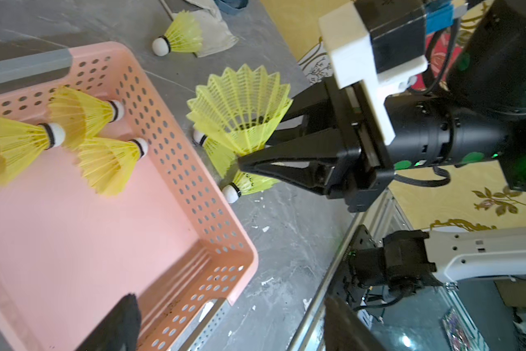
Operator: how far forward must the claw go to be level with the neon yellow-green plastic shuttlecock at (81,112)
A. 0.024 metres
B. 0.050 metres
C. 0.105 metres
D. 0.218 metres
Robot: D
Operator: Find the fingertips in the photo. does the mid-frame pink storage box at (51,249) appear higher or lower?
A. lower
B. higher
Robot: B
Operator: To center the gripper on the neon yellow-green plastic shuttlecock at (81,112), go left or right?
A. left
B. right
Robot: A
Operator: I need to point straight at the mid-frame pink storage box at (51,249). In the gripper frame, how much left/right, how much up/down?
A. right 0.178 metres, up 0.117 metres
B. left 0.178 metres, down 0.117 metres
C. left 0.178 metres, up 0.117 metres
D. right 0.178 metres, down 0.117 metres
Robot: B
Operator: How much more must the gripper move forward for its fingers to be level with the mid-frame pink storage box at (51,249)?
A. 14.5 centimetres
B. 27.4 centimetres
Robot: A
